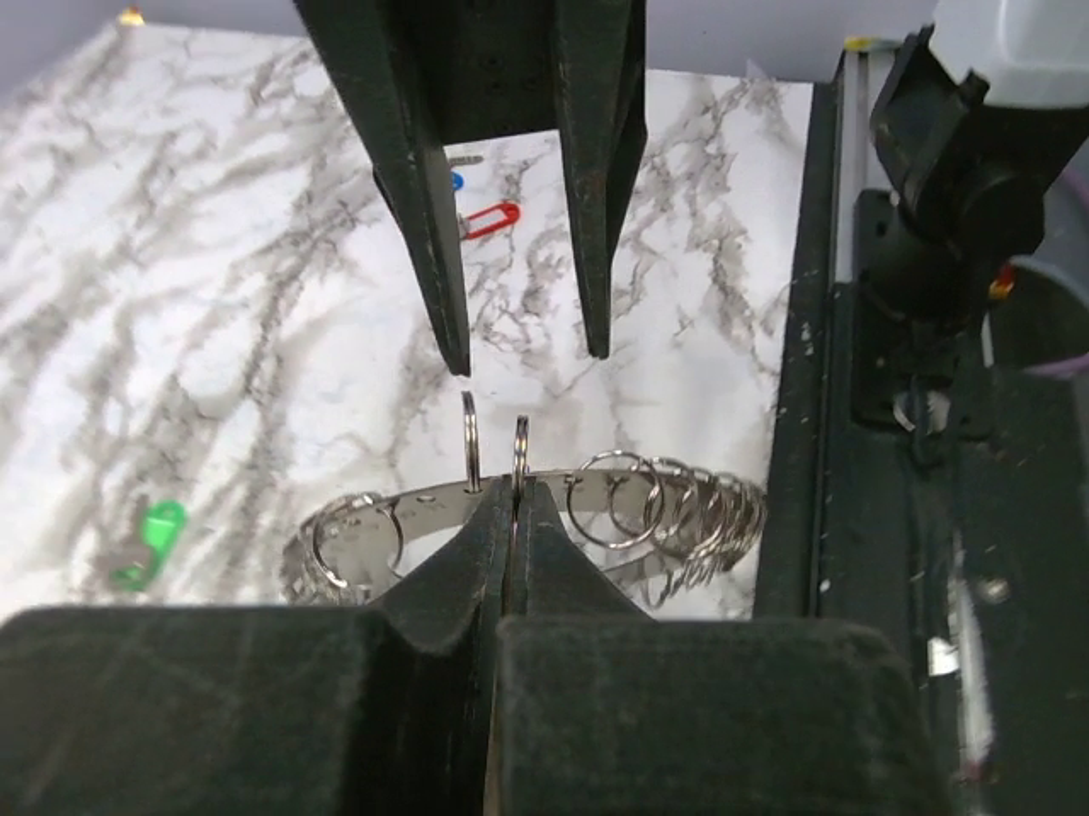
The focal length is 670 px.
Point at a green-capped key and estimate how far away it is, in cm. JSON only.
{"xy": [164, 519], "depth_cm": 34.9}
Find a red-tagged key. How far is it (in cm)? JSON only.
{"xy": [504, 213], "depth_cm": 47.5}
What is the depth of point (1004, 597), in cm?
30.0
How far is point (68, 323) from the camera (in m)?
0.439
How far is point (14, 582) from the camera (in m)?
0.334
